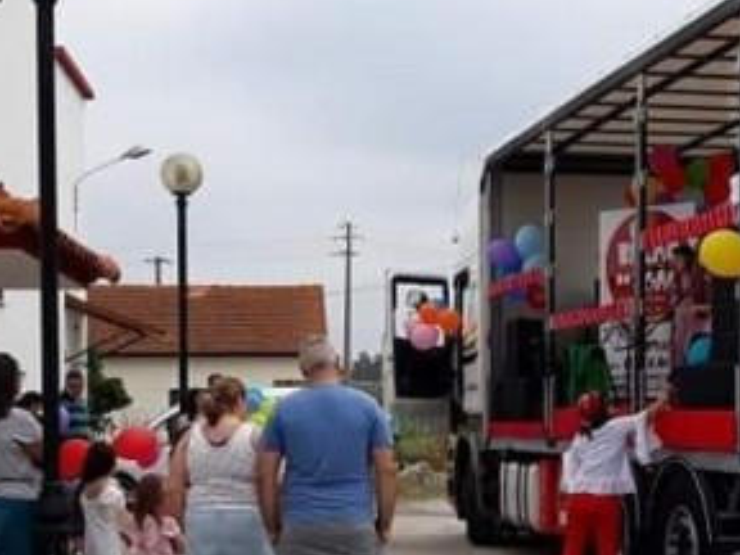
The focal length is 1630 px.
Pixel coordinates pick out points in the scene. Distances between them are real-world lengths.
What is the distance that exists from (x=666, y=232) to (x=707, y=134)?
119 inches

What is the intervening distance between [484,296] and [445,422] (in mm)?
3128

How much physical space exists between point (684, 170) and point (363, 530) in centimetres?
745

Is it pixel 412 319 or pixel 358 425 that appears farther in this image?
pixel 412 319

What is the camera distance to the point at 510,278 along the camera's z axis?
1481cm

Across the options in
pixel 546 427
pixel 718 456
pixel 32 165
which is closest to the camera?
pixel 718 456

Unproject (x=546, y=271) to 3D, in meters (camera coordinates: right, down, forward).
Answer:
(1.54, -0.06, 14.22)

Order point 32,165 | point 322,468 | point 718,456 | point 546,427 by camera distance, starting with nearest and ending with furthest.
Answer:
point 322,468, point 718,456, point 546,427, point 32,165

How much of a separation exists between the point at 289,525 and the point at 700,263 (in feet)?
13.9

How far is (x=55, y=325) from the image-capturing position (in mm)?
8106

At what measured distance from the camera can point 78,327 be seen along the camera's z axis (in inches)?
913

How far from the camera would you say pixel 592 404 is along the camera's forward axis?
1102 cm

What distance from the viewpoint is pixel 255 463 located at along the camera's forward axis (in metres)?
7.28

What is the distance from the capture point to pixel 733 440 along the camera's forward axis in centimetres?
962

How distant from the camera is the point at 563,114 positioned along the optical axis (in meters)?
12.8

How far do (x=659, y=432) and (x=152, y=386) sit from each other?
3769cm

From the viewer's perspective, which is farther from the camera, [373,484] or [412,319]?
[412,319]

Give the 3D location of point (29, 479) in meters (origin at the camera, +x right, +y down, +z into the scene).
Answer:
(-1.81, 1.08, 8.78)

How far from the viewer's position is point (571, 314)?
13.1 meters

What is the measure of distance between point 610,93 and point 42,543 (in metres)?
5.88

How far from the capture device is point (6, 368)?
894 centimetres

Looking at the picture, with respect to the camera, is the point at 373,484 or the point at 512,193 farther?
the point at 512,193

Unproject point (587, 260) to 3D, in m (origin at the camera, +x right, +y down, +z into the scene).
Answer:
(1.92, -0.15, 14.41)
